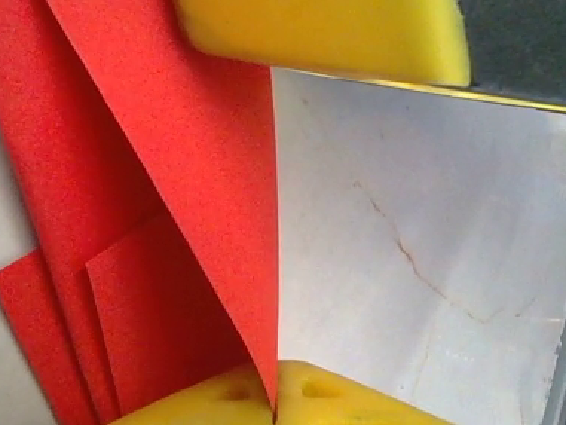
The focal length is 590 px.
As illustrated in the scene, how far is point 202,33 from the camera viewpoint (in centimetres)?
7.8

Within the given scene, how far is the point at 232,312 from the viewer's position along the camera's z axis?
8.6cm

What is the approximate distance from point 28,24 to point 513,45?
0.06 m

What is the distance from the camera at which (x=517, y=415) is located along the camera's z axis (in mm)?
213

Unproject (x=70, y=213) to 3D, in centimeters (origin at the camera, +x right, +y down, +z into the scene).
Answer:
(-2.7, 0.0, 7.4)

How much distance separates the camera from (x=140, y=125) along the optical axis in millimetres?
77

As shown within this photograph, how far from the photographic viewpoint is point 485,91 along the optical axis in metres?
0.07

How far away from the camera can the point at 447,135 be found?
17.0 cm

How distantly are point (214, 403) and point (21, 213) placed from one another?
35 millimetres

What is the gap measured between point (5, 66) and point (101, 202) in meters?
0.02

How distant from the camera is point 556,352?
250mm

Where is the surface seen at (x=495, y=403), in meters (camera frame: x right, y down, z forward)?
(0.070, 0.062, 0.197)

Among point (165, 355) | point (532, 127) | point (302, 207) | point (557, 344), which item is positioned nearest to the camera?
point (165, 355)

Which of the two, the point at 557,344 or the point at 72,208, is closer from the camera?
the point at 72,208

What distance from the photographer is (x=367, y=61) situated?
67mm

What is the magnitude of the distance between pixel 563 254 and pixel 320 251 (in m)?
0.18

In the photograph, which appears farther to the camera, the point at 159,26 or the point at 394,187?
the point at 394,187
